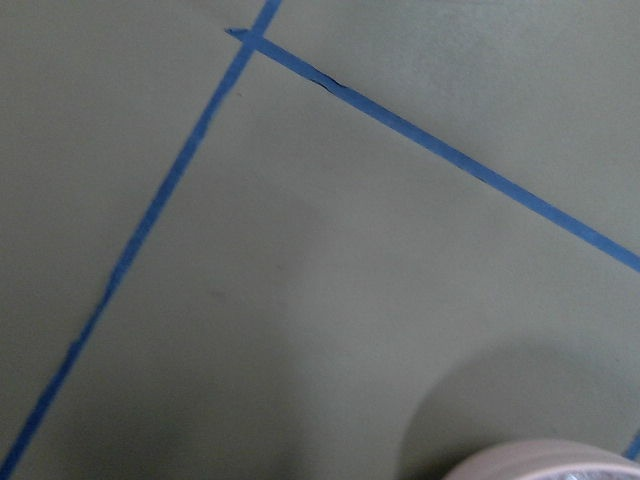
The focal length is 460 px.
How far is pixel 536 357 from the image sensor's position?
34.1 centimetres

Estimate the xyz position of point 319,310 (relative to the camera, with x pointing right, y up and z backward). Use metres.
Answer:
(-0.001, -0.053, -0.338)

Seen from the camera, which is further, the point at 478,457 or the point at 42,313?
the point at 42,313

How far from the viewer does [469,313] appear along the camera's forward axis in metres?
0.338

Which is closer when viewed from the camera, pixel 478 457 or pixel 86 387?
pixel 478 457

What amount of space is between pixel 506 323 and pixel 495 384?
0.152 feet

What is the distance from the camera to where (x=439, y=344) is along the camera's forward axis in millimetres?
340

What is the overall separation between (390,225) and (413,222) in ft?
0.055

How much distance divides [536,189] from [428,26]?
138mm

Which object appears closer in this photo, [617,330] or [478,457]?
[478,457]

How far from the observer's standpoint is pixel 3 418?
0.341 m

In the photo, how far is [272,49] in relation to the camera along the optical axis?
32.3 centimetres

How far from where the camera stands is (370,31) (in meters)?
0.323

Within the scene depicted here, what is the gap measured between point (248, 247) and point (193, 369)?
9.9cm

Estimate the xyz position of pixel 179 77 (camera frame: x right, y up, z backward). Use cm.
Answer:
(-9.9, 11.3, -32.3)

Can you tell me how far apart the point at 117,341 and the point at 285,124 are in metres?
0.199

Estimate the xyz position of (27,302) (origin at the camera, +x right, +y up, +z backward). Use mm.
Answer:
(-213, -46, -334)

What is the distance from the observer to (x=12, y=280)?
333 mm

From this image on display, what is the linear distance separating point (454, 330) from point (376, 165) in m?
0.133

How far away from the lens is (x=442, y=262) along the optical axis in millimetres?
335

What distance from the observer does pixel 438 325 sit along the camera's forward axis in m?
0.339
